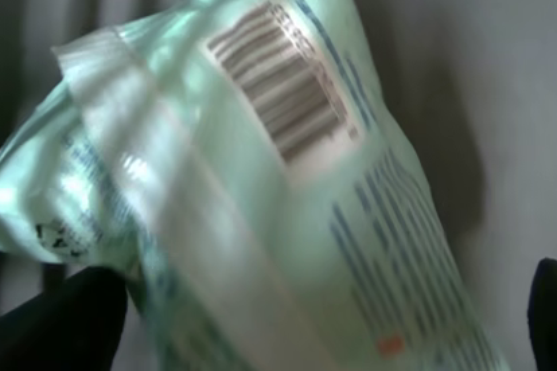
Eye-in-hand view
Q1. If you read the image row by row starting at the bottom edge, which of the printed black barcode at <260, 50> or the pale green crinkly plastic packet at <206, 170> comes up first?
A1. the pale green crinkly plastic packet

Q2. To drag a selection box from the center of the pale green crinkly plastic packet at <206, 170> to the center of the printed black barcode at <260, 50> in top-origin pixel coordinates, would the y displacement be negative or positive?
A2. negative

